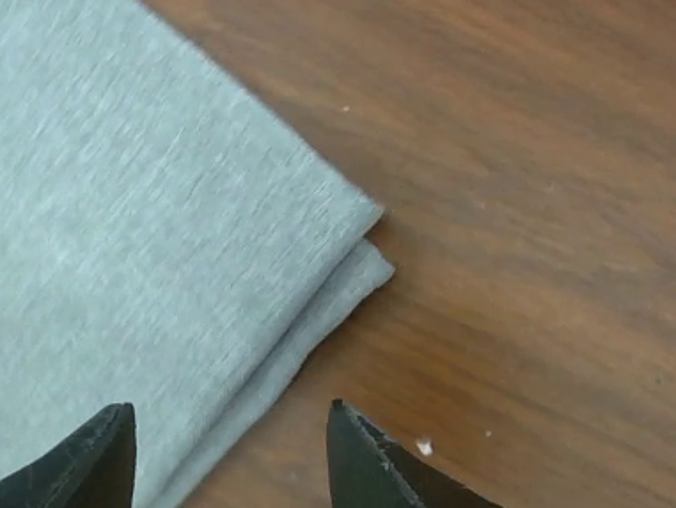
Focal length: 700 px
Relative to the gripper, the cloth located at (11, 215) is on the left.
The forward distance from the fingertips along the gripper's pointing direction to the cloth is 13.2 cm.
